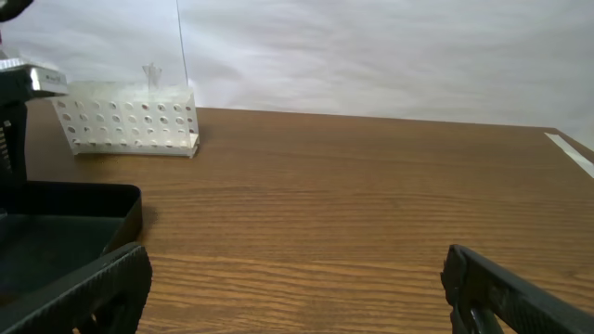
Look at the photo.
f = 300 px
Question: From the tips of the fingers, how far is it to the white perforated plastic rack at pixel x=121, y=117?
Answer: Roughly 43.0 cm.

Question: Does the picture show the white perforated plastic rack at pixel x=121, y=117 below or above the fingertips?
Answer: Above.

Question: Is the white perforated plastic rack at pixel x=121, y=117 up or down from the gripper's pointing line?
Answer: Down.

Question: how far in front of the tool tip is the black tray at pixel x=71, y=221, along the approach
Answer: Roughly 18.9 cm.

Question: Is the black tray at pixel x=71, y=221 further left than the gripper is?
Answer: Yes.

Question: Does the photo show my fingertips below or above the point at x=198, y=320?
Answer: Above.

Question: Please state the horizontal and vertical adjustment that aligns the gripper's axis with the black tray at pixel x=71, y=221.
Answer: 25.3 cm to the left / 13.5 cm down.

